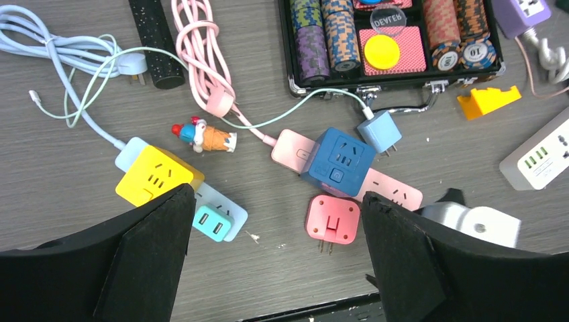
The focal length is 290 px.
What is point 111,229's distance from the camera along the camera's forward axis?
0.089 m

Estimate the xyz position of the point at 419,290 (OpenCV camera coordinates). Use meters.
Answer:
(0.041, 0.039, 0.087)

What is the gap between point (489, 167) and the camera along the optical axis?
41.5cm

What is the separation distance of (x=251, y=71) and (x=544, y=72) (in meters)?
0.444

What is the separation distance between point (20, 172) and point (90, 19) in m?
0.222

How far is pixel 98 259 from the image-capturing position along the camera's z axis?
2.76 inches

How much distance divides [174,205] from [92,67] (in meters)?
0.354

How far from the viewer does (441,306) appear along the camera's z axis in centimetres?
7.5

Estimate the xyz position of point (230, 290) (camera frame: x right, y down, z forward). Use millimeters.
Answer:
(-69, 165, 369)

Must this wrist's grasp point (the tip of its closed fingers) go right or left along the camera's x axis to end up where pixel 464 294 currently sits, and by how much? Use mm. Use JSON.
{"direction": "right", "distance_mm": 44}

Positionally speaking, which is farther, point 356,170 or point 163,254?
point 356,170

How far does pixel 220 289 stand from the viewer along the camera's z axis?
14.48 inches

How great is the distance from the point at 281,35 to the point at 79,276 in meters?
0.407

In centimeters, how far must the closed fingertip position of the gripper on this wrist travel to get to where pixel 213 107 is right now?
23.1

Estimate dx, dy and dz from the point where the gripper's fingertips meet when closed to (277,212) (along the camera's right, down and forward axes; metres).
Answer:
(-0.006, 0.049, 0.235)

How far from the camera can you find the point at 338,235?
372mm

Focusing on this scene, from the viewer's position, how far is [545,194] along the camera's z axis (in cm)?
41.7

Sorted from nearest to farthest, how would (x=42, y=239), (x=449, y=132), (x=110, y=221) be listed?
(x=110, y=221)
(x=42, y=239)
(x=449, y=132)

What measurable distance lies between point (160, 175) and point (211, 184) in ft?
0.311

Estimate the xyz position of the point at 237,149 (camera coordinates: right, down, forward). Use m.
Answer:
(-0.063, -0.016, 0.390)

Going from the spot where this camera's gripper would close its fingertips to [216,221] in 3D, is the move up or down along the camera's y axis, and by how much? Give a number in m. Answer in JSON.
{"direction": "down", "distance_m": 0.045}

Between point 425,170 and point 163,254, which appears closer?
point 163,254

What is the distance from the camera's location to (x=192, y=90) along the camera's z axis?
36.1 centimetres

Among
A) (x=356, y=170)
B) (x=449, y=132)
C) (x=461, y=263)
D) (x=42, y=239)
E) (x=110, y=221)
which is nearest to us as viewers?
(x=461, y=263)

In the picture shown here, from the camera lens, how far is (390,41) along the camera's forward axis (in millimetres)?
395

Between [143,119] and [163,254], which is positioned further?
[143,119]

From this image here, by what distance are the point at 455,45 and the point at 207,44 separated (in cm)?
33.6
